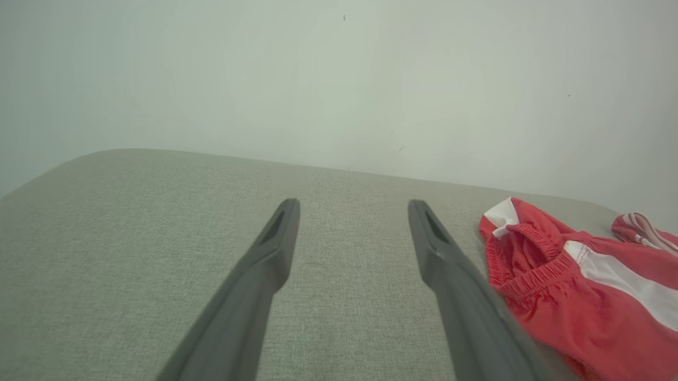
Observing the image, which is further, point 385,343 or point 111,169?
point 111,169

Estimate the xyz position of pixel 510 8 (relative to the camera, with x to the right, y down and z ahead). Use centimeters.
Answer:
(35.4, -37.7, 54.0)

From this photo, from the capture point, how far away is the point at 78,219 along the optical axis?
0.264 metres

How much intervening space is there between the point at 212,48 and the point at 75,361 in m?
0.543

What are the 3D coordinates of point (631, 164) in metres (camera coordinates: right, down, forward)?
(0.851, -0.078, 0.728)

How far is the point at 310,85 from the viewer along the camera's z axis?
578 millimetres

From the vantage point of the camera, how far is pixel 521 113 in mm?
640

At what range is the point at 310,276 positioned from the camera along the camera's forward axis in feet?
0.782

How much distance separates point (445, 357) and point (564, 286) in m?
0.122

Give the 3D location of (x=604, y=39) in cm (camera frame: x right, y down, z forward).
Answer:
(60.7, -34.7, 57.7)

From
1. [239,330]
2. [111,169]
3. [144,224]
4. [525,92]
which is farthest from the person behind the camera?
[525,92]

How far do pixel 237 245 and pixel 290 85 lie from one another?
0.417m

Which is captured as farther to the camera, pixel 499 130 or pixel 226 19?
pixel 499 130

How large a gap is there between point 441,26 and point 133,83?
637 mm

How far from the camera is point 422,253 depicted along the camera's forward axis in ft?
0.280

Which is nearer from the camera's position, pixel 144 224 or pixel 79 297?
pixel 79 297

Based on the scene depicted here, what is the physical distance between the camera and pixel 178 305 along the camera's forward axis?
19.9 centimetres

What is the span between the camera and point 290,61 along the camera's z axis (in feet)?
1.817

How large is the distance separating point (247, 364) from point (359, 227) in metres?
0.253

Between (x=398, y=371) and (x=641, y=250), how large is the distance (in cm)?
23.8

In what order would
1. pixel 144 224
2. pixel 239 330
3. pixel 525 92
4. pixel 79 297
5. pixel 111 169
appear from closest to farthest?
pixel 239 330
pixel 79 297
pixel 144 224
pixel 111 169
pixel 525 92

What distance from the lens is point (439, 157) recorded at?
2.216ft

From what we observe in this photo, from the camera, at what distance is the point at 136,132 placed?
588mm
